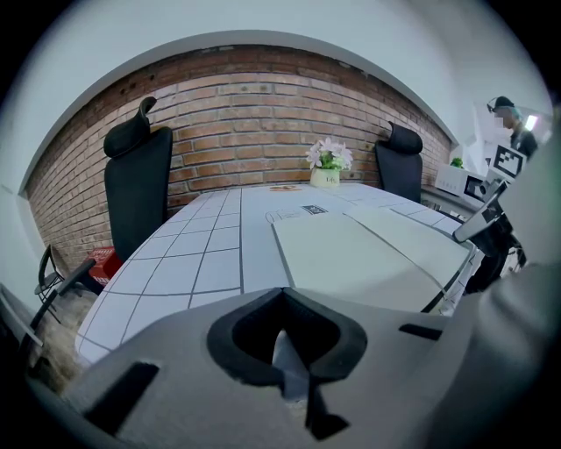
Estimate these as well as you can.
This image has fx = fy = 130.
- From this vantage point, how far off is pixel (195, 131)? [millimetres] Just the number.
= 447
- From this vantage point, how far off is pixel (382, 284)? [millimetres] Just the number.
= 108
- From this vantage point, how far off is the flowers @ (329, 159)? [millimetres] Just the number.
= 453
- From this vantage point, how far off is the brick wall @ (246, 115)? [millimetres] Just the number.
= 473
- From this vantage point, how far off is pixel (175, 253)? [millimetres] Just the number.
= 161
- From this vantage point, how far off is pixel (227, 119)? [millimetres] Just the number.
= 462
